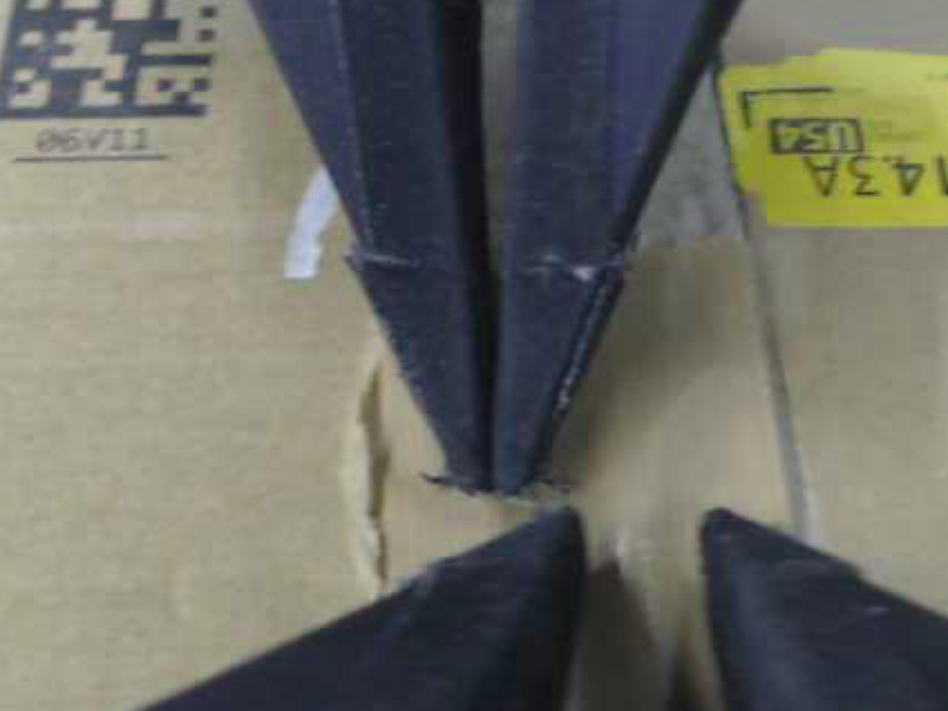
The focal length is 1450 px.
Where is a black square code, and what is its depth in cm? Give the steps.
Pixel: (108, 43)
Opposite edges: (3, 43), (217, 43)
Size in pixels = 217 - 3 = 214 px
True size ≈ 3.1 cm
Distance from the camera = focal length × true size / size in pixels = 1450 × 3.1 / 214 = 21.0 cm
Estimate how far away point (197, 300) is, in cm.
19.0
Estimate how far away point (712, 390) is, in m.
0.184
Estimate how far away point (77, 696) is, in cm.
16.3
